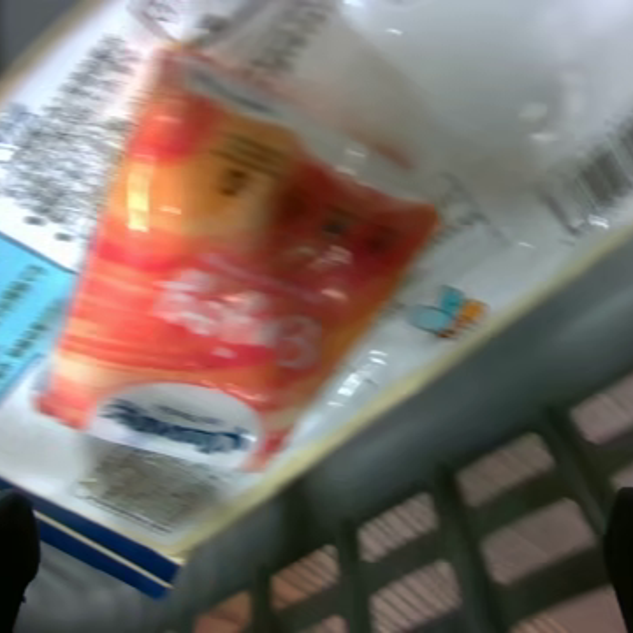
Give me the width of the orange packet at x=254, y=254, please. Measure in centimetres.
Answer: 5.1 cm
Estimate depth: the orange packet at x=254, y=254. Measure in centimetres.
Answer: 9.7 cm
